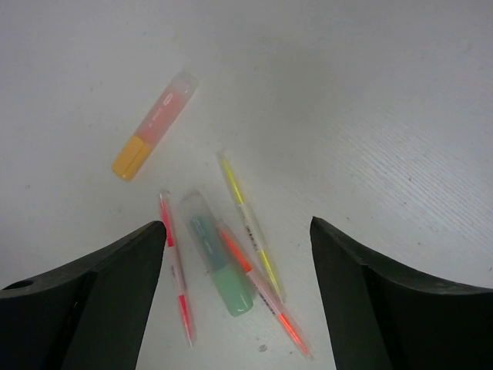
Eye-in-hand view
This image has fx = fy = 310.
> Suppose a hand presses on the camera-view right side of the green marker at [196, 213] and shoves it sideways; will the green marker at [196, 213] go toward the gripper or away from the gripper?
away from the gripper
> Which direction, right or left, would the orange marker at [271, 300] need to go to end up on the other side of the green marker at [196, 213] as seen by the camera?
left
